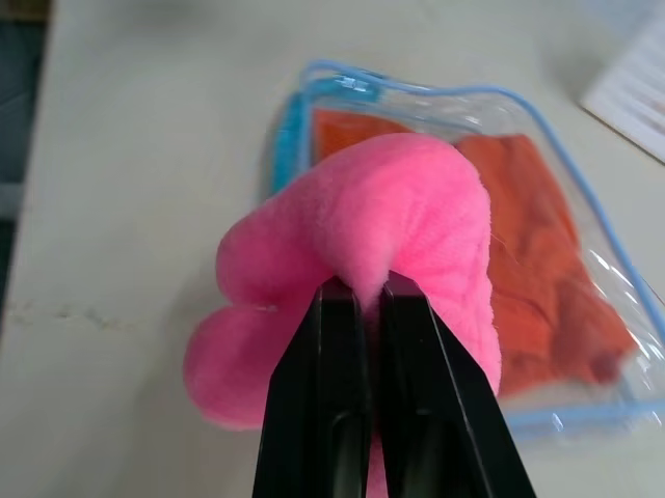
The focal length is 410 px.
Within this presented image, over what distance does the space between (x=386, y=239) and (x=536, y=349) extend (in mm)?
174

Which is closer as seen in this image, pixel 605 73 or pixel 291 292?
pixel 291 292

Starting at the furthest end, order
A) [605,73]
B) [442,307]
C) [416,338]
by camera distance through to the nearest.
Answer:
[605,73] > [442,307] > [416,338]

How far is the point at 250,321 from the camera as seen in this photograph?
0.335ft

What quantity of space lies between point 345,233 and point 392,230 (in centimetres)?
1.0

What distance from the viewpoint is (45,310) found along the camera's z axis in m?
0.18

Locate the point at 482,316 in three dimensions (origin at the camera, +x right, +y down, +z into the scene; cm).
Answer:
(4.0, 1.8, 10.5)

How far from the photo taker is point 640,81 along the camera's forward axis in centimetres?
41.9

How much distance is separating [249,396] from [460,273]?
60mm

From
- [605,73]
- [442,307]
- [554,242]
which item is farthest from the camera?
[605,73]

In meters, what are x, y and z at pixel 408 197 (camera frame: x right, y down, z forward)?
(0.018, -0.012, 0.092)

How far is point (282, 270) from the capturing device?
103 millimetres

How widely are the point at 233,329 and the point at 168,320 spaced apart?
10.5 centimetres

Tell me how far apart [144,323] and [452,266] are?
14.8 cm

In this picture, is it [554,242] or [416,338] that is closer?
[416,338]

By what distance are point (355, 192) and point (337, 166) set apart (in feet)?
0.04

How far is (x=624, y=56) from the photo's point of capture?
0.42 m

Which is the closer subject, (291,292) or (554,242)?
(291,292)

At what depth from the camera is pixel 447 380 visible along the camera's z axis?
62mm

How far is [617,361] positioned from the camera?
233mm

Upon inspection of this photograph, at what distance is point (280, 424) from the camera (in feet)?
0.20

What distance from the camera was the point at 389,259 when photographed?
0.09m

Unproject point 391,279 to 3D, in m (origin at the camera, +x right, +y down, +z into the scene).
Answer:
(0.013, 0.006, 0.085)
